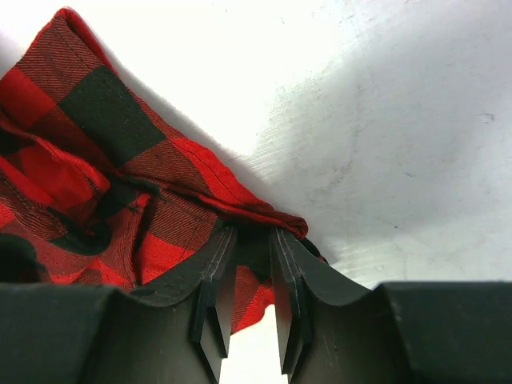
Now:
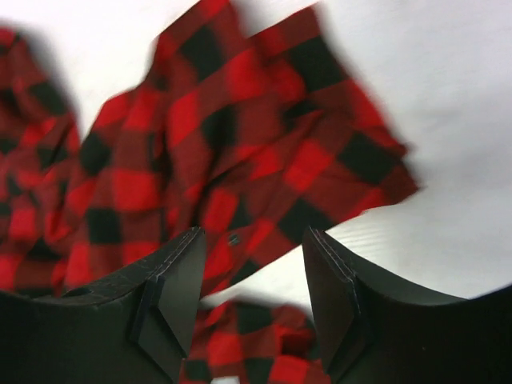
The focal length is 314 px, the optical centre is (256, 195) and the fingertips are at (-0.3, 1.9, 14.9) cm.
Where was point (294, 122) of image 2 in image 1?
[109, 225]
